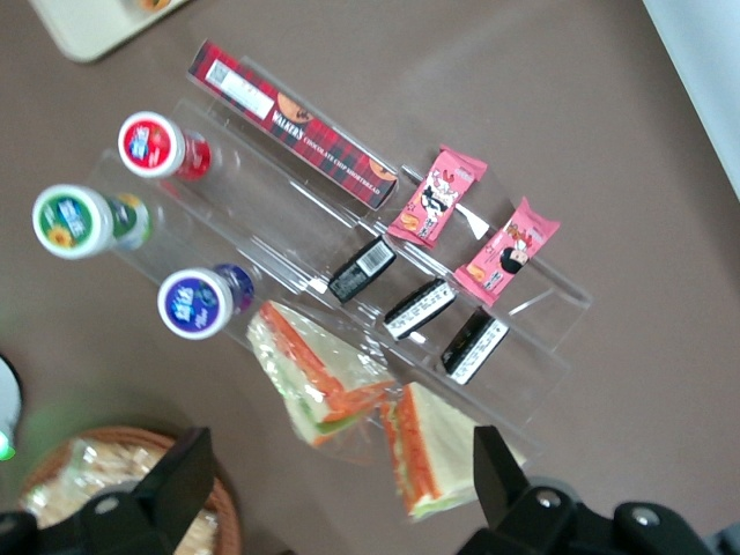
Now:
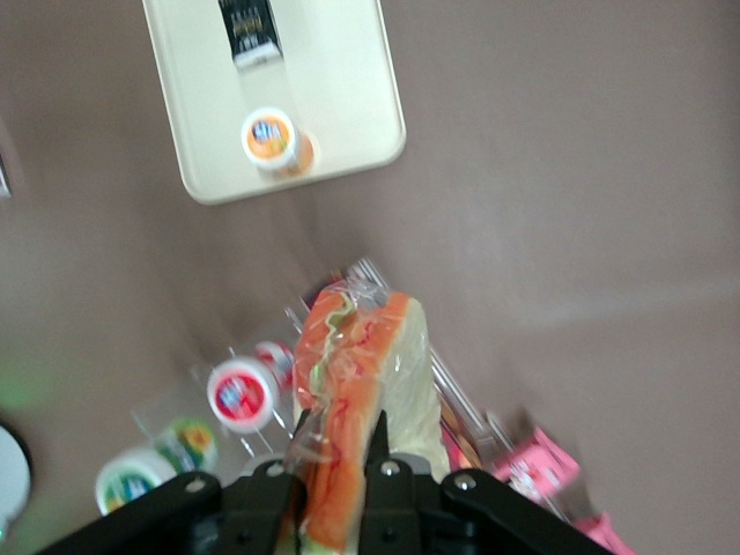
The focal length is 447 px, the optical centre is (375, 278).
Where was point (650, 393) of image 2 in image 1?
[535, 97]
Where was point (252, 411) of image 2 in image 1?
[163, 157]
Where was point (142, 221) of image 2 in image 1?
[35, 99]
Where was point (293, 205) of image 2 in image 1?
[169, 36]
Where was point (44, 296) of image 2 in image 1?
out of view
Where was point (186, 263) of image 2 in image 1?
[91, 125]
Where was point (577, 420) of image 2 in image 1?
[482, 143]
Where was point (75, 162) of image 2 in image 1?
out of view
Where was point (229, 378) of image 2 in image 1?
[134, 128]
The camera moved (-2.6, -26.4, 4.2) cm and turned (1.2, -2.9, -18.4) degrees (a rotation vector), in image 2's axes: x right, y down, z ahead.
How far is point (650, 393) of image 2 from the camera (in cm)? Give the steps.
In image 1: (535, 97)
Lens distortion: small
Corrected for the turn = (535, 97) rotated by (-1.2, 2.9, 18.4) degrees = (608, 168)
Parallax in y = 168 - 393 = -225 px
Pixels from centre = 168 - 278 = -110 px
Depth = (focal length * move down - pixels from centre * move ahead) / parallax = (447 * (-26.4) - (-110) * 4.2) / (-225) = (-11800.8 - (-462)) / (-225) = -11338.8 / (-225) = 50.4 cm
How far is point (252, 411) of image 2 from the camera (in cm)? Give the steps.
In image 1: (163, 157)
Lens distortion: small
Corrected for the turn = (163, 157) rotated by (-1.2, 2.9, 18.4) degrees = (237, 114)
Parallax in y = 114 - 411 = -297 px
Pixels from centre = 114 - 278 = -164 px
Depth = (focal length * move down - pixels from centre * move ahead) / parallax = (447 * (-26.4) - (-164) * 4.2) / (-297) = (-11800.8 - (-688.8)) / (-297) = -11112 / (-297) = 37.4 cm
